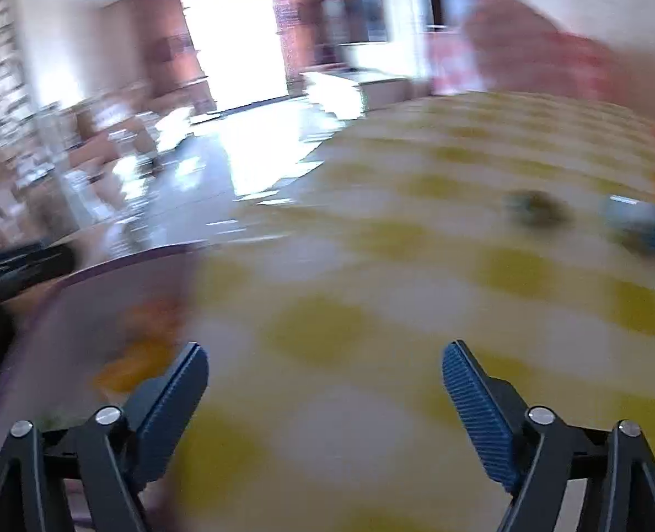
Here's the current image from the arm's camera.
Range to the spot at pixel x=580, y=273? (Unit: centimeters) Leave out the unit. 22.9
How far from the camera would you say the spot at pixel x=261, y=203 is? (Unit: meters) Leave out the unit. 0.405
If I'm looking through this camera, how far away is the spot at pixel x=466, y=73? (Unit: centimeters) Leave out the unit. 103.7
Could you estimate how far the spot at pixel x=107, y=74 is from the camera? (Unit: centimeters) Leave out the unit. 349.0
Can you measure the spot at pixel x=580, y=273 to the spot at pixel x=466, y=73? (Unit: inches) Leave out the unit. 44.2
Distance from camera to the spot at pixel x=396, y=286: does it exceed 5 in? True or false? true
